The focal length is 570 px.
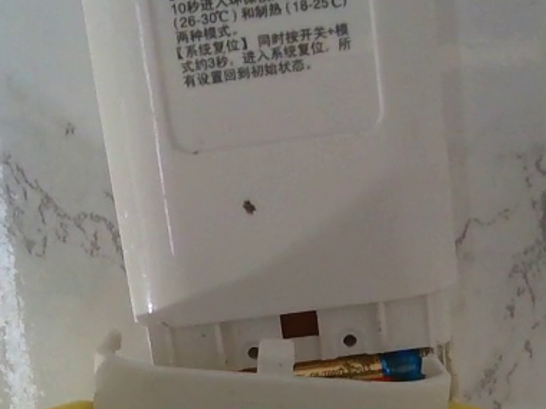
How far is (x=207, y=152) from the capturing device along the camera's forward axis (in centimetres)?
8.4

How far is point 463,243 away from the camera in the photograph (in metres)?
0.105

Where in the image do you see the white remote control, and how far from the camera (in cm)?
[269, 81], 8.3 cm

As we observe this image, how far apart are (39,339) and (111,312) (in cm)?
1.5

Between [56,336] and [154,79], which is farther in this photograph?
[56,336]

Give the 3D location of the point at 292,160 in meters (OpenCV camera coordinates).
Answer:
(0.003, -0.007, 0.085)

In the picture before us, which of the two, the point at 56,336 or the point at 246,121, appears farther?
the point at 56,336

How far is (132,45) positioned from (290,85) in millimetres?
24

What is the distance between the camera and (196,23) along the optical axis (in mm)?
82

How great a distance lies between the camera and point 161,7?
82 mm

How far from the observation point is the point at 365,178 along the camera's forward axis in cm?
8.5

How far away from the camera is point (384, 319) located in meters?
0.091

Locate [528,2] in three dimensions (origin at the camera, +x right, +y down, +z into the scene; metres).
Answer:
(0.045, -0.036, 0.101)

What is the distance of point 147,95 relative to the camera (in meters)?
0.083

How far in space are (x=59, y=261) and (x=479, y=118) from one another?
81 mm

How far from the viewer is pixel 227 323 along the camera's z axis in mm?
89

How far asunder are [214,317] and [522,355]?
2.37 inches
